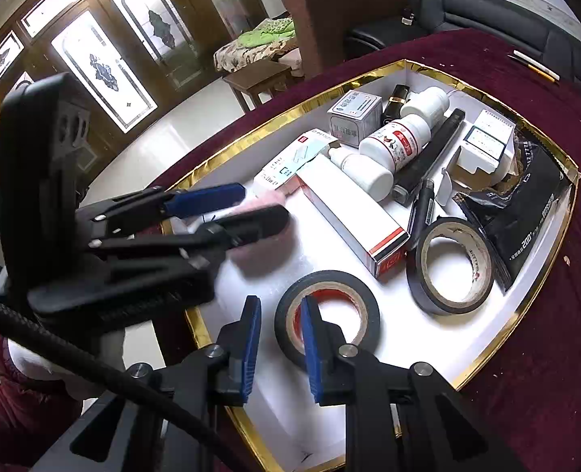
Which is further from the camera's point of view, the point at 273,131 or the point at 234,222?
the point at 273,131

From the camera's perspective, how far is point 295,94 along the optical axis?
277mm

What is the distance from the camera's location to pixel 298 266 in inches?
6.61

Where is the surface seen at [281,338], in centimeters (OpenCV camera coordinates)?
(-0.4, 5.6, 12.8)

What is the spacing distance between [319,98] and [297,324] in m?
0.19

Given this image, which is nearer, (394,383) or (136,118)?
(394,383)

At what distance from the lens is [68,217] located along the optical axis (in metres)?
0.08

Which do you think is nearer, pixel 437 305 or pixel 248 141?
pixel 437 305

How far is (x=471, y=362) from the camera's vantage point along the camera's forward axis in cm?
10.4

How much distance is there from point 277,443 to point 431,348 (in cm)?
10.8

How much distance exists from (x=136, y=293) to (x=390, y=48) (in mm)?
456

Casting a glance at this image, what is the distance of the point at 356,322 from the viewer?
0.14 metres

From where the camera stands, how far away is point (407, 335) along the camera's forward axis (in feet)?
0.41

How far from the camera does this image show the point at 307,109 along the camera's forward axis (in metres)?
0.21

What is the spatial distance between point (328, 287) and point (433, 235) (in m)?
0.07

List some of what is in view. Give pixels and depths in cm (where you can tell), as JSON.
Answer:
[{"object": "black pouch", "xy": [529, 214]}, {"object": "black tape roll", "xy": [327, 314]}, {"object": "tray floor", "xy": [392, 339], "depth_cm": 12.7}]

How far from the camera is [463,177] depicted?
0.458 ft

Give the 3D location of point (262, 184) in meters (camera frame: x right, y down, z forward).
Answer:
(-0.023, -0.042, 0.198)
